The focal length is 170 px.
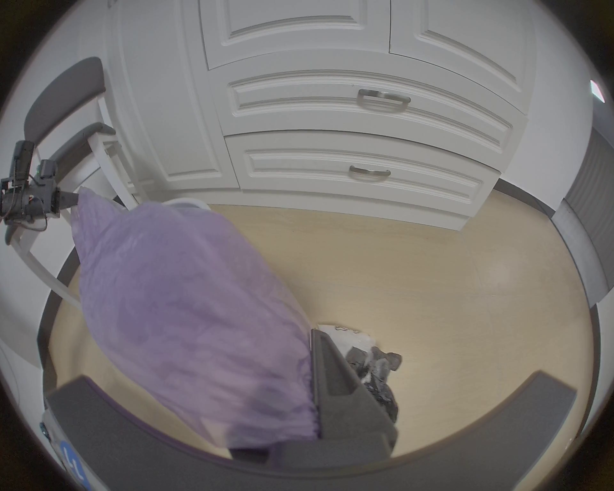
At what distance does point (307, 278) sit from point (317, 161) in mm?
301

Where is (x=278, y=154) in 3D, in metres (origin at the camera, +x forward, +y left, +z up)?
(0.410, 0.077, 0.246)

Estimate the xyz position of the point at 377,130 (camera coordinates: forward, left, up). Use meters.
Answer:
(0.310, -0.158, 0.257)

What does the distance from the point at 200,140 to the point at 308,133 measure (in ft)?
1.069

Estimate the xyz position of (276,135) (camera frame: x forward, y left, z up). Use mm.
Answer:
(365, 76, 276)

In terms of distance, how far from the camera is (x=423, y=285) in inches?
14.48

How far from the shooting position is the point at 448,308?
322 mm

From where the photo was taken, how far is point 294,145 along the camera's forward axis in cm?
38.1

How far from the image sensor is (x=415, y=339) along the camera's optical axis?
0.289 m

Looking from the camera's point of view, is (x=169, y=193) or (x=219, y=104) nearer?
(x=219, y=104)

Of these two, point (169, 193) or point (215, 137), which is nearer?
point (215, 137)

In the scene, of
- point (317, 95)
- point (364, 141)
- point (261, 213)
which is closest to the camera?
point (317, 95)

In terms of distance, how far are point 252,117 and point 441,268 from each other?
0.643m

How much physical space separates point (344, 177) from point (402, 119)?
206mm

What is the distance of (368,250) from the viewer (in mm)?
445

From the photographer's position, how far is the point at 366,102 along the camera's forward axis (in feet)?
0.876

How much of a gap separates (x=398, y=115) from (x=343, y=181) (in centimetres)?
21.6

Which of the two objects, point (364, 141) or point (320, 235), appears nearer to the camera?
point (364, 141)

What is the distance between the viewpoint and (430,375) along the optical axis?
23.7cm

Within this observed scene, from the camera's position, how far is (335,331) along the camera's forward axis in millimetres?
279

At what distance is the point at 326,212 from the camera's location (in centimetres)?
54.9

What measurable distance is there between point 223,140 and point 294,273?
421 mm

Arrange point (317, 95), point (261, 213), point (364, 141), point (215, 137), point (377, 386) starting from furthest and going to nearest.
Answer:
point (261, 213) → point (215, 137) → point (364, 141) → point (317, 95) → point (377, 386)
